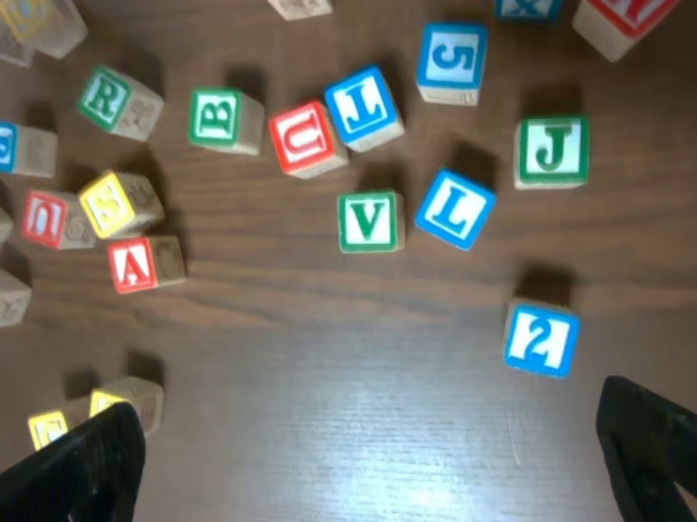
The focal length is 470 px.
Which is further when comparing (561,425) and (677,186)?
(561,425)

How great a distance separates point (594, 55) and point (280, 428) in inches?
10.75

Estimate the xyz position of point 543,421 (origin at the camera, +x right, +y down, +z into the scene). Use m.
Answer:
(0.106, 0.087, 0.253)

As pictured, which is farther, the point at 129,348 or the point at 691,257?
the point at 129,348

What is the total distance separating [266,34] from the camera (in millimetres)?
278

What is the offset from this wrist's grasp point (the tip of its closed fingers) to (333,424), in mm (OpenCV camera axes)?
(-10, 64, 190)

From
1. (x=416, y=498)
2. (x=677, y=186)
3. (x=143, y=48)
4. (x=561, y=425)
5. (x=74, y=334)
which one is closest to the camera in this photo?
(x=677, y=186)

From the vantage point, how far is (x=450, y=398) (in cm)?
26.5

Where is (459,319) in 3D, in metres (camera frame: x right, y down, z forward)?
(0.062, 0.033, 0.261)

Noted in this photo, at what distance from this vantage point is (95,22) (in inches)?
12.13

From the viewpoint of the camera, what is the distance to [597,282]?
0.241 metres

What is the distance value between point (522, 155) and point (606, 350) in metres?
0.112

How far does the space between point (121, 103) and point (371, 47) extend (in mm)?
147

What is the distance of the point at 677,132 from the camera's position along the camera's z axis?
0.227 meters

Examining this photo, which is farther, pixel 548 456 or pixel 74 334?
pixel 74 334

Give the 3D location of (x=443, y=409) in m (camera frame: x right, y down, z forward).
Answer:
(0.054, 0.084, 0.266)

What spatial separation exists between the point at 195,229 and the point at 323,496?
184 millimetres

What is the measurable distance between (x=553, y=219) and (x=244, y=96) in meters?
0.179

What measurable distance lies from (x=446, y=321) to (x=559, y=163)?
10.2 cm

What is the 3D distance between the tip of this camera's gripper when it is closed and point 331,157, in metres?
0.172

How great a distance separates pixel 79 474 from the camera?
3.00 inches

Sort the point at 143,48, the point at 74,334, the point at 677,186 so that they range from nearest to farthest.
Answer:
the point at 677,186, the point at 143,48, the point at 74,334

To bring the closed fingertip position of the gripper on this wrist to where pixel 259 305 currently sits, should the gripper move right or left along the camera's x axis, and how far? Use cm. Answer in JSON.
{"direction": "left", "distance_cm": 5.6}

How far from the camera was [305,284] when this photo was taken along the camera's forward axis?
283 mm

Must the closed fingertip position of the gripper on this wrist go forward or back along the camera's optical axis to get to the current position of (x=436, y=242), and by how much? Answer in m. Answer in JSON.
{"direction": "forward", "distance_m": 0.166}

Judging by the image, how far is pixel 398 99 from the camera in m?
0.261

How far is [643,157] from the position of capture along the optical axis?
9.11 inches
